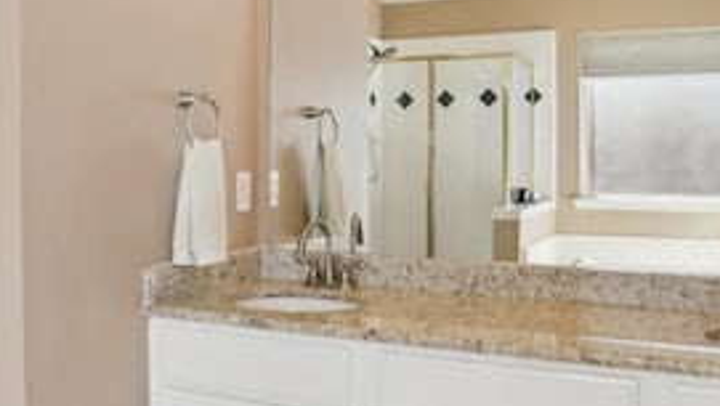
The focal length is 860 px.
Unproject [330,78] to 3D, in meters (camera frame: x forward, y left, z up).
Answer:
(2.70, 0.10, 0.39)

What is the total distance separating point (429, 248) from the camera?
8.46ft

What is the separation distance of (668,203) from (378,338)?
0.91 m

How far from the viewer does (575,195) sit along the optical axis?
7.97 feet

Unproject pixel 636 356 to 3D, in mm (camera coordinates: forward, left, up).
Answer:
(1792, -565, -317)

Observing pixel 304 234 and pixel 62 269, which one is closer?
pixel 62 269

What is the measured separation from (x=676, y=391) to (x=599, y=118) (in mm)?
916

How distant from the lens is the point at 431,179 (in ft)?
8.45

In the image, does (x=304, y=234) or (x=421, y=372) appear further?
(x=304, y=234)

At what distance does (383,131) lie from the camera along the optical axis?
2625 millimetres

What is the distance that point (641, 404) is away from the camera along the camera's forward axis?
5.88 ft

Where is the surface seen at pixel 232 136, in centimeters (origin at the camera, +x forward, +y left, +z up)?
(262, 40, 20)

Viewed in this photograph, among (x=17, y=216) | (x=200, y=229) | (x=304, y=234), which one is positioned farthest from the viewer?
(x=304, y=234)

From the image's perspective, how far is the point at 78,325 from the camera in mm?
2047

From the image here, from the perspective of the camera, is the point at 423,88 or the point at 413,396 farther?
the point at 423,88

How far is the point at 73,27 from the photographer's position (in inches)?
78.9

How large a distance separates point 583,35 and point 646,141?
0.35m

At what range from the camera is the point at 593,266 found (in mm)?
2376

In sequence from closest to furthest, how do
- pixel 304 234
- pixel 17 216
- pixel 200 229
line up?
pixel 17 216 → pixel 200 229 → pixel 304 234

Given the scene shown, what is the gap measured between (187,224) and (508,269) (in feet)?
3.00

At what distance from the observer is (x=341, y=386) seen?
2051mm

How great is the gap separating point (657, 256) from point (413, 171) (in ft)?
2.38

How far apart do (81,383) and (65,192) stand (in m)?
0.47
